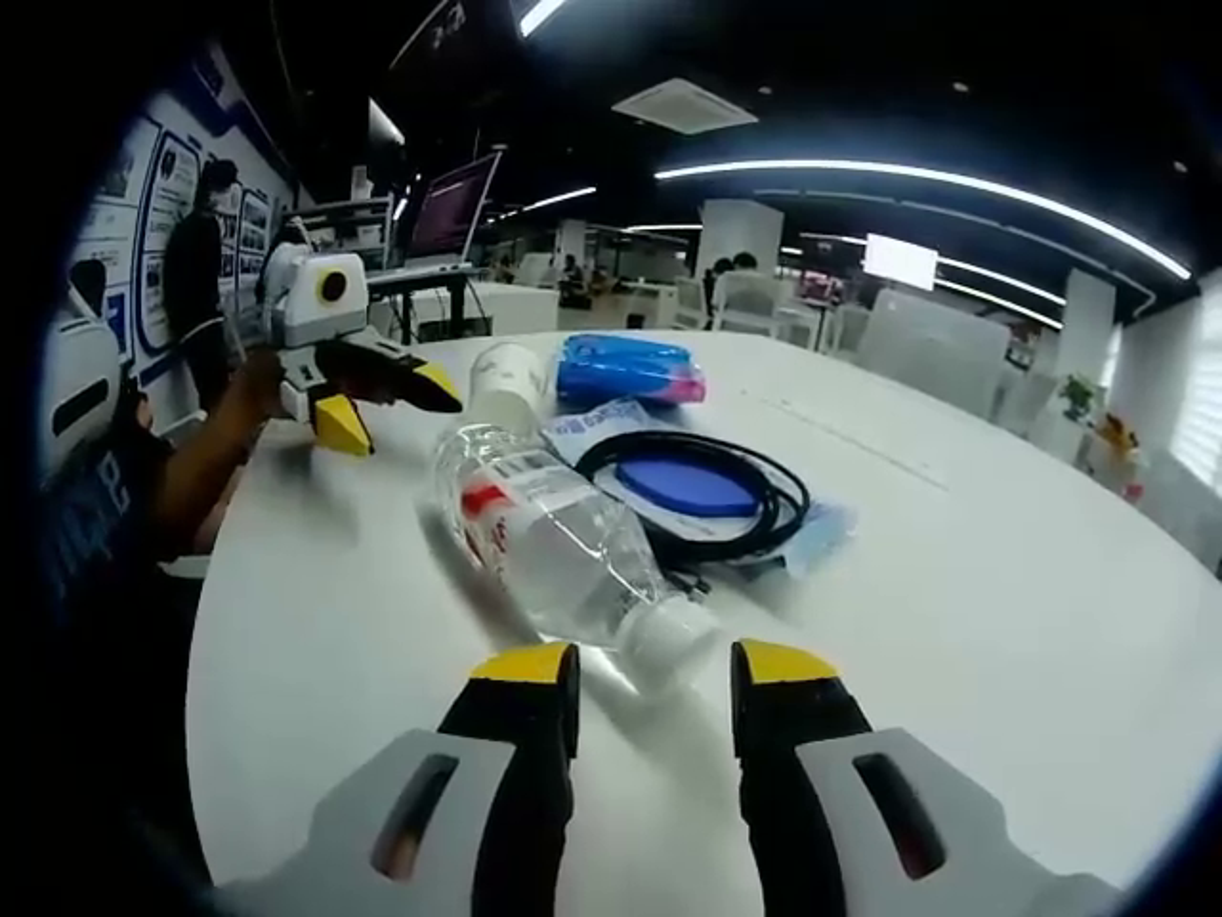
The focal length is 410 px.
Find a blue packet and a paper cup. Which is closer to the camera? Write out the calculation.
Blue packet: pixel (631, 367), depth ~ 34.8 cm
Paper cup: pixel (506, 379), depth ~ 28.0 cm
Depths: 28.0 < 34.8
Closer: paper cup
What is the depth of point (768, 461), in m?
0.270
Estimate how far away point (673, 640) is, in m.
0.116
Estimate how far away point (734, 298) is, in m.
2.775
